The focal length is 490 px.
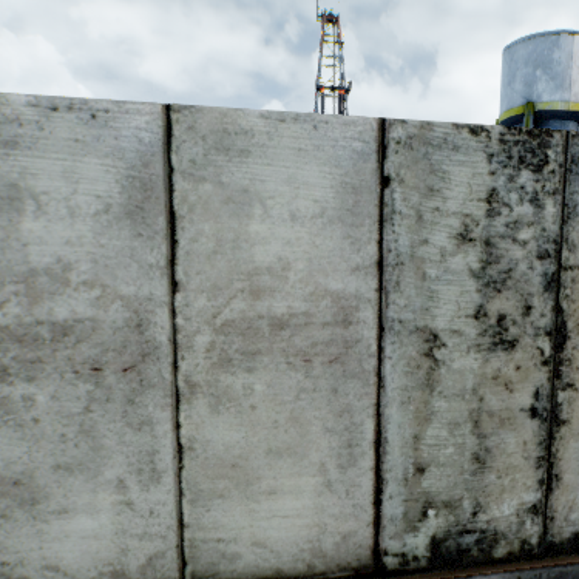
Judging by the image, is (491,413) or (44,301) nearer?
(44,301)

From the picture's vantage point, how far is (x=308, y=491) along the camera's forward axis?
310 centimetres

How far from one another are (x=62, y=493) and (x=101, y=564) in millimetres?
498

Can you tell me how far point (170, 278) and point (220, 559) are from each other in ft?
5.80

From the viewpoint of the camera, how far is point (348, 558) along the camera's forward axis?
3.14m

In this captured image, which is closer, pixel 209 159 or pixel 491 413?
pixel 209 159

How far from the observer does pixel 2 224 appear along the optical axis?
2902mm

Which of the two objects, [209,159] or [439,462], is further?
[439,462]

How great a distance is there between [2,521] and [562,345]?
3604 millimetres

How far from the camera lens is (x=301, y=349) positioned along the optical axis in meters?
3.03

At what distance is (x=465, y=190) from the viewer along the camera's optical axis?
119 inches

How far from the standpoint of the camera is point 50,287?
2.94m

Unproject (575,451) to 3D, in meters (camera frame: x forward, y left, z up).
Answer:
(3.19, -2.01, -1.14)

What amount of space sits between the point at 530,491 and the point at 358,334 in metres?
1.68

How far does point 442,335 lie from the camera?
121 inches

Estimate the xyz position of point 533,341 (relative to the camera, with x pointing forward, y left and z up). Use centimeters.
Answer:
(312, -164, -35)

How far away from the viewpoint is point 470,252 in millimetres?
3052

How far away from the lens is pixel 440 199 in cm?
302

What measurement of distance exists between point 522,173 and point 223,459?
8.54 feet

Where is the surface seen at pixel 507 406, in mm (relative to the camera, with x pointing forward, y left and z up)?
(3136, -1475, -794)

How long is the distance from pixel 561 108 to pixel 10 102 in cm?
2322
